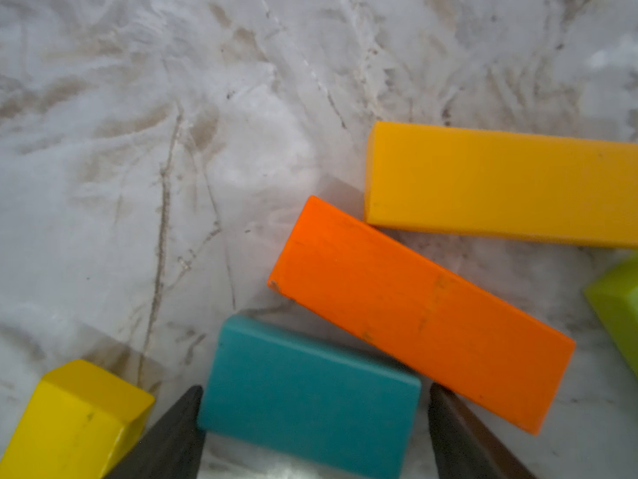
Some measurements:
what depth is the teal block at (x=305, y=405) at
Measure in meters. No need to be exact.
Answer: 0.08
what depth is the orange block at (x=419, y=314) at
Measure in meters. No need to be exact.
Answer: 0.09
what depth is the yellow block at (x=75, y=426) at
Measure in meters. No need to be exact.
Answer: 0.08
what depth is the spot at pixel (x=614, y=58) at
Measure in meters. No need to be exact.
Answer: 0.10
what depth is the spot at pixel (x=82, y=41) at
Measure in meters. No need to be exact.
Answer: 0.10
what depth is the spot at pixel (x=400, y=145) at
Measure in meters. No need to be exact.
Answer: 0.09
